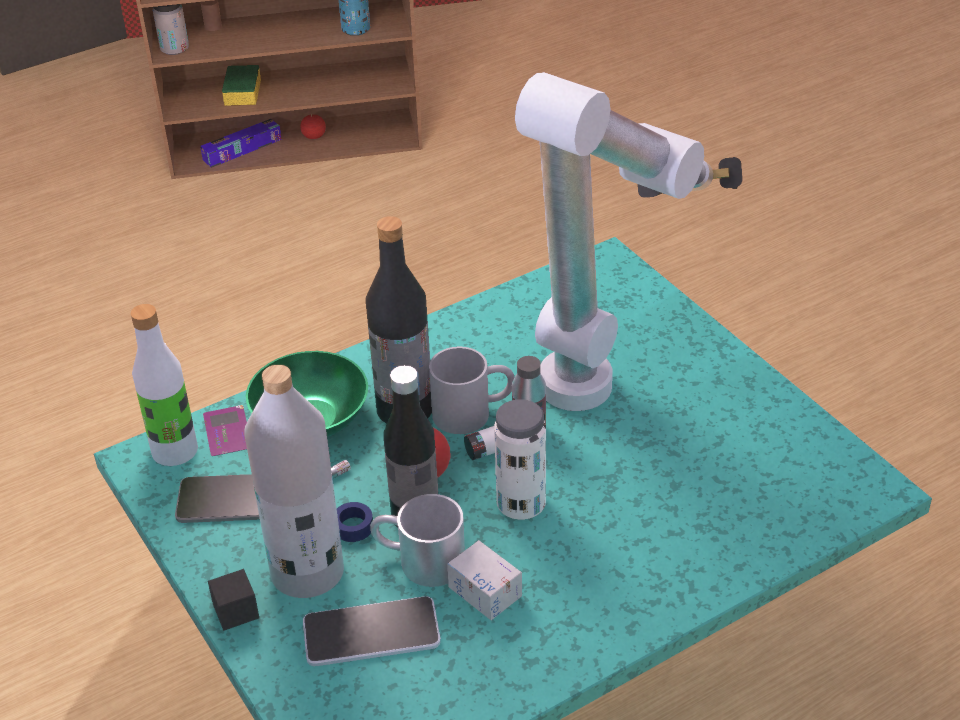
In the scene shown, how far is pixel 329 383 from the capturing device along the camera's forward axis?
199.9cm

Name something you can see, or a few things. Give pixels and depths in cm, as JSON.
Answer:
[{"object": "box", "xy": [484, 580], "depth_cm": 169.6}, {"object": "card", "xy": [226, 430], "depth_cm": 195.7}]

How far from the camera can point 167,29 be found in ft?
10.788

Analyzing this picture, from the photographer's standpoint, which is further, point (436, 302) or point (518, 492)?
point (436, 302)

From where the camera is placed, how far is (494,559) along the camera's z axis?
1719 millimetres

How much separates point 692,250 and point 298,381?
1448 millimetres

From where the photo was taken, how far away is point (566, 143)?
1.659 meters

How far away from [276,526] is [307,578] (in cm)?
8.9

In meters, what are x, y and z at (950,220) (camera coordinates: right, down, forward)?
(1.041, -0.309, 3.292)

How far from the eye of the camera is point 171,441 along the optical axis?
1884 mm

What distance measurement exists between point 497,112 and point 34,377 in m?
1.339

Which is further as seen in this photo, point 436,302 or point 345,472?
point 436,302

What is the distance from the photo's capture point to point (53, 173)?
3536mm

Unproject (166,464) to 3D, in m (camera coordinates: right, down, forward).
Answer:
(-0.403, 0.134, 1.911)

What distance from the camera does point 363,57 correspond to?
358.5 cm

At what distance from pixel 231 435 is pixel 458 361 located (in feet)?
1.027

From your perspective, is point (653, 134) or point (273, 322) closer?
point (653, 134)

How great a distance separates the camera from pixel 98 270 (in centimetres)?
324.2
